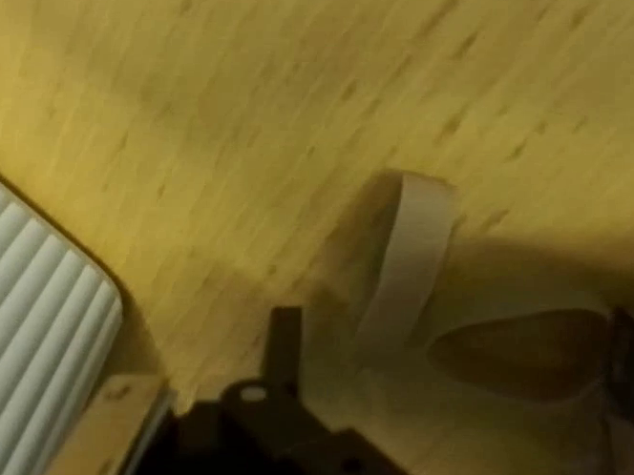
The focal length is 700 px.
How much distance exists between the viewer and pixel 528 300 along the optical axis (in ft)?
0.59

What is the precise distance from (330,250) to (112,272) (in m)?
0.06

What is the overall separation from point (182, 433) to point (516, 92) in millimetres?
99

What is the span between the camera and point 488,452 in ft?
0.69

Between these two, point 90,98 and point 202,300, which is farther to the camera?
point 202,300

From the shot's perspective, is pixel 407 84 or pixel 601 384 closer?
pixel 407 84

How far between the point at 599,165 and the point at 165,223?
0.11 metres

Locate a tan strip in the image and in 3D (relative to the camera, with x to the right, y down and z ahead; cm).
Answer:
[409, 258], at (2.3, 0.5, 17.6)

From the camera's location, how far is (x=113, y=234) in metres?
0.19

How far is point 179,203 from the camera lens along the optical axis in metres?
0.18

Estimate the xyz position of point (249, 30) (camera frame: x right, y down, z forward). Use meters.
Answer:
(-0.015, -0.045, 0.156)

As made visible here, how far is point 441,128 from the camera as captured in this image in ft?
0.52

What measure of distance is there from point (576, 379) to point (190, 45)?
0.13 m

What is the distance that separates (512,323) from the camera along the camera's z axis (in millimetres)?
185

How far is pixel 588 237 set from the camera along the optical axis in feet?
0.55

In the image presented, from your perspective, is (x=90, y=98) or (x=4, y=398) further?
(x=90, y=98)

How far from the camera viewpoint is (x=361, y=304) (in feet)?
0.62

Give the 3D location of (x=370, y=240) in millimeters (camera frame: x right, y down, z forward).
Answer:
(14, 1, 179)
